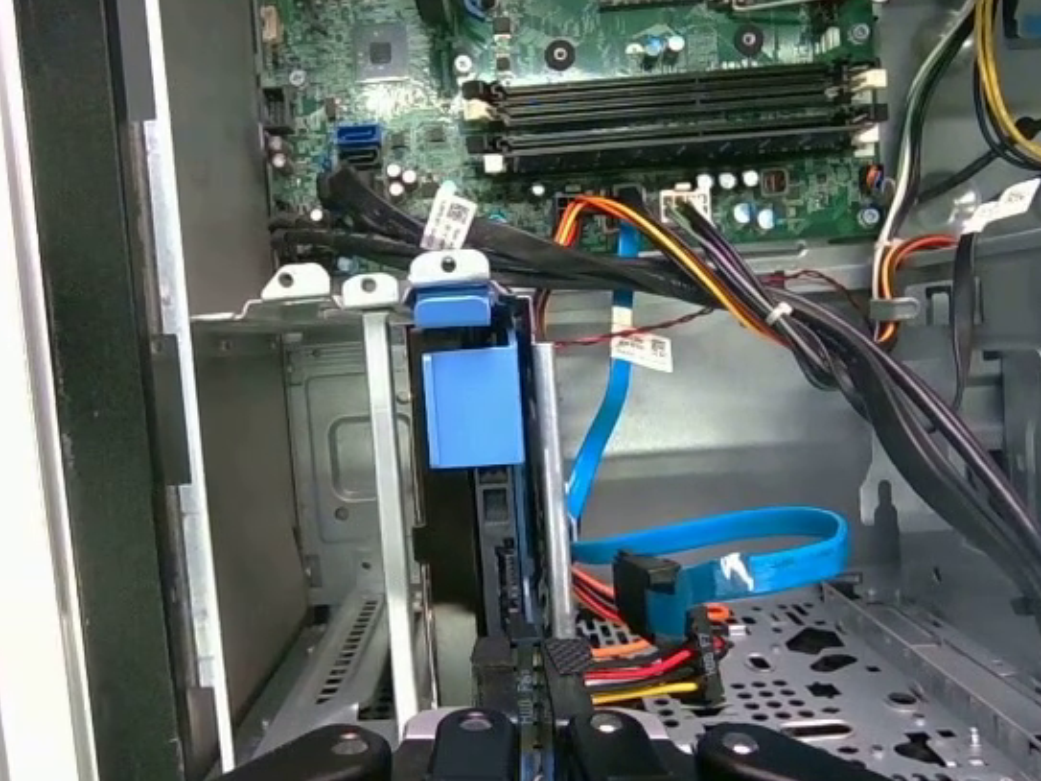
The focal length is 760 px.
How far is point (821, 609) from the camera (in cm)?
30.9
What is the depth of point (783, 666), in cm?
26.3
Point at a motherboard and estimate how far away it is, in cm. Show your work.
Location: (532, 60)
Edge pixels: (259, 77), (879, 77)
Size in the image = 879 - 259 = 620 px
True size ~ 24.0 cm
Depth = focal length * true size / size in the image = 760 * 24.0 / 620 = 29.4 cm
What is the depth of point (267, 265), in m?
0.292
